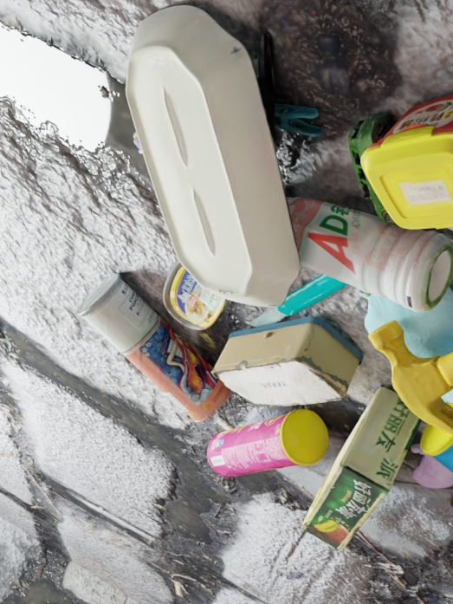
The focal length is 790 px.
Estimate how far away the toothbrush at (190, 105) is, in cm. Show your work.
Opposite edges: (128, 105), (263, 105)
Actual size across the view ≈ 11.8 cm
Size in the image = 263 - 128 = 135 px
Depth = focal length · actual size / size in the image = 790 · 11.8 / 135 = 69.1 cm
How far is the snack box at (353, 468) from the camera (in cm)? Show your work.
Opposite edges: (402, 401), (322, 540)
Actual size across the view ≈ 19.2 cm
Size in the image = √((402 - 322)² + (540 - 401)²) = 160 px
Depth = focal length · actual size / size in the image = 790 · 19.2 / 160 = 94.8 cm
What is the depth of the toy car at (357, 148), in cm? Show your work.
Opposite edges: (389, 111), (380, 217)
Actual size across the view ≈ 8.4 cm
Size in the image = √((389 - 380)² + (217 - 111)²) = 106 px
Depth = focal length · actual size / size in the image = 790 · 8.4 / 106 = 62.6 cm
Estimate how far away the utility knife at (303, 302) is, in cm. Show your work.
Opposite edges: (252, 326), (334, 278)
Actual size across the view ≈ 9.9 cm
Size in the image = √((334 - 252)² + (326 - 278)²) = 95 px
Depth = focal length · actual size / size in the image = 790 · 9.9 / 95 = 82.3 cm
